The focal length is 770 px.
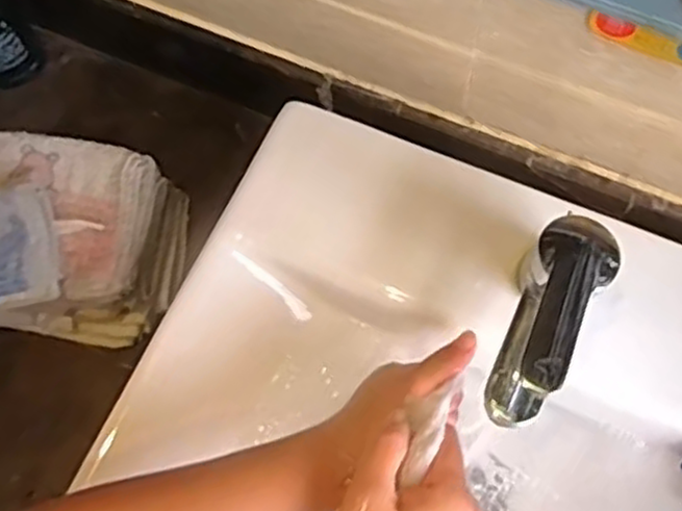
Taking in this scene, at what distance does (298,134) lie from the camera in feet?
1.807

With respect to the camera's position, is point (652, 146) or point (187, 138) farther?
point (187, 138)

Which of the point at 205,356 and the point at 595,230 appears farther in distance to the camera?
the point at 205,356

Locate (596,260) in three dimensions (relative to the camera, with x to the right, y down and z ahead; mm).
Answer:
(138, 3, 405)

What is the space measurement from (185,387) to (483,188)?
0.793 ft

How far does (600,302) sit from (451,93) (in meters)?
0.190

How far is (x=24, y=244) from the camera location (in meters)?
0.574

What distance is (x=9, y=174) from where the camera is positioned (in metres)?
0.607

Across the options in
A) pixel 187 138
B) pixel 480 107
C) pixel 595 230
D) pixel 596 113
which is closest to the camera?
pixel 595 230

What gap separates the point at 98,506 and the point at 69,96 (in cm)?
46.0

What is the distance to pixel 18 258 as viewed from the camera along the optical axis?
57.5 cm

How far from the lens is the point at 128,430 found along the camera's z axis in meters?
0.516

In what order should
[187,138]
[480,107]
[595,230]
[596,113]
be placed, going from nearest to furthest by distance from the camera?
[595,230] < [596,113] < [480,107] < [187,138]

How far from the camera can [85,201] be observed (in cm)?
60.5

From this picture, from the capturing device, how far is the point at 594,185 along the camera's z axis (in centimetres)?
57.3

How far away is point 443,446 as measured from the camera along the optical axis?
1.364ft

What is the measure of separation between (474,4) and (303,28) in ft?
0.551

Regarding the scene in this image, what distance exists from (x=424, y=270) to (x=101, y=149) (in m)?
0.272

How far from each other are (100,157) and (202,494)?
0.295 metres

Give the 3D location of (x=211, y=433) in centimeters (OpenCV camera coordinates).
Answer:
(-8.3, 11.5, 52.6)

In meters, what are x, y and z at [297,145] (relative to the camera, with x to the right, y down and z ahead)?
(-0.030, -0.080, 0.549)

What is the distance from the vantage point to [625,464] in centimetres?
52.9

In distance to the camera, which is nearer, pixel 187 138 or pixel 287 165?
pixel 287 165
